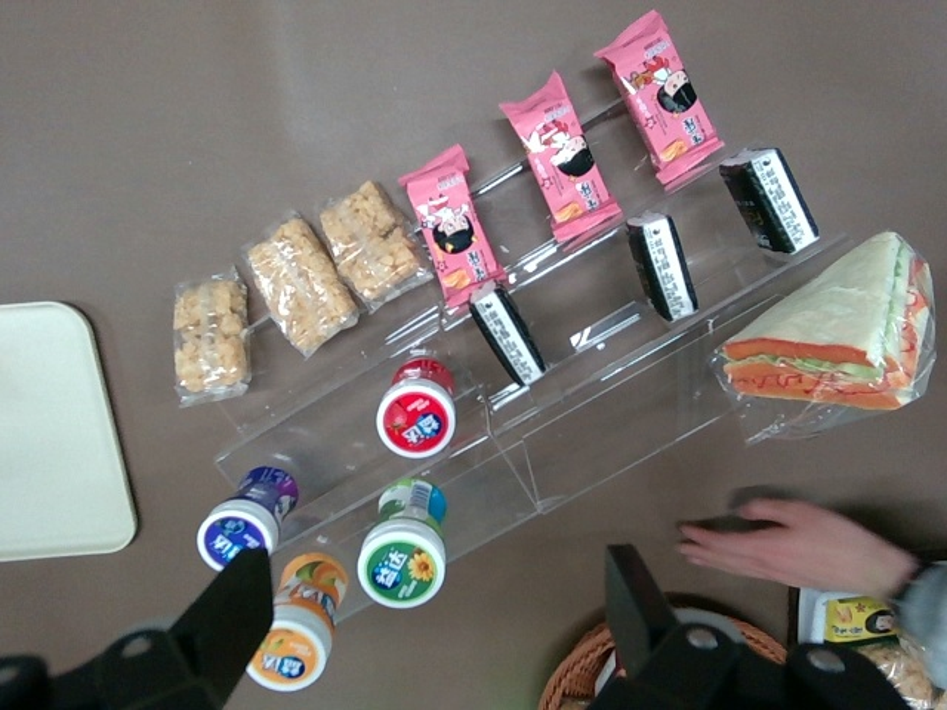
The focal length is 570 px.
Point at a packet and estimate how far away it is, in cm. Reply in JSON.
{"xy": [543, 119], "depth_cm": 45.3}
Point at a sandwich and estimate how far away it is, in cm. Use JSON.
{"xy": [839, 340], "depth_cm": 31.9}
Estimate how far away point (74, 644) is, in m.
0.630
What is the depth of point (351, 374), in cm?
56.3
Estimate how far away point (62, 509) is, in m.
0.591
